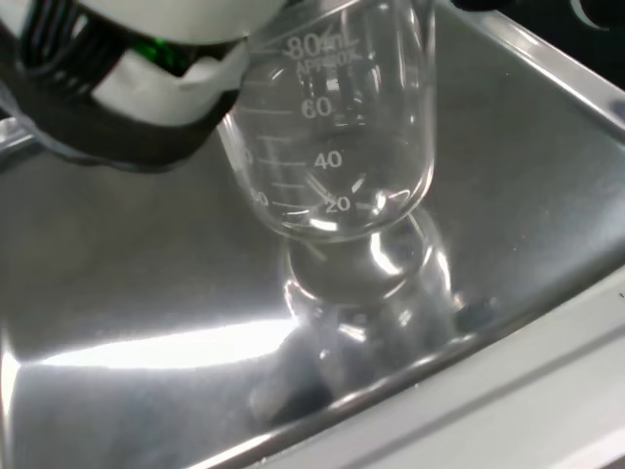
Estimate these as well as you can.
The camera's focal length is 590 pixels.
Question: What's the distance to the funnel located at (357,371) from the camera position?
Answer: Funnel not visible.

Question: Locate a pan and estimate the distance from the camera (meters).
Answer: (147,294), 0.165 m

